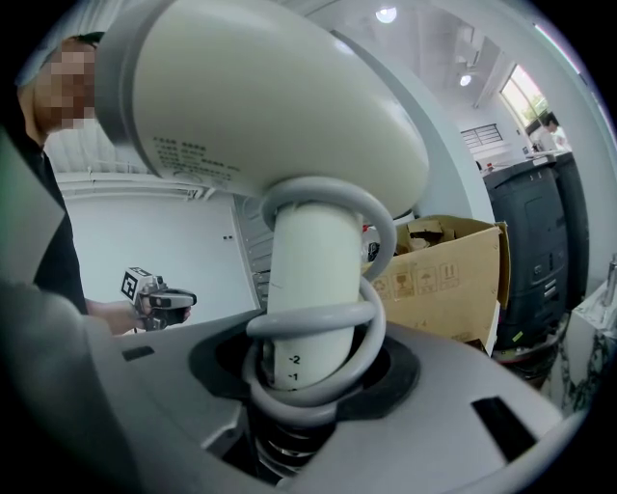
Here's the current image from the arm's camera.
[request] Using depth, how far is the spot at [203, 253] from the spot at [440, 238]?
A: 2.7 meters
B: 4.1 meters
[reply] A: 2.7 meters
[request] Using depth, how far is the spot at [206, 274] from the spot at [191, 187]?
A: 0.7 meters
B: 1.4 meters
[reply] B: 1.4 meters
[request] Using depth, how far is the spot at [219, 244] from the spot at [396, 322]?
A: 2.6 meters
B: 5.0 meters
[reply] A: 2.6 meters
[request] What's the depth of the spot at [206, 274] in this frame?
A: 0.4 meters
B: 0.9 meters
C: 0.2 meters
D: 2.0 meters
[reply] D: 2.0 meters
